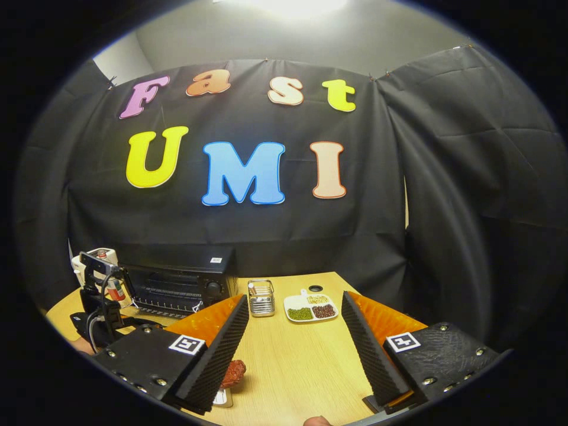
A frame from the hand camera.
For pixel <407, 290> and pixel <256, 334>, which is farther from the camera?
Pixel <407, 290>

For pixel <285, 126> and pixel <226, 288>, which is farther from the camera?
Pixel <285, 126>

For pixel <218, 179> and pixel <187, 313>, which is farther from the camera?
Pixel <218, 179>

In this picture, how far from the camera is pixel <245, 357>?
27.9 centimeters

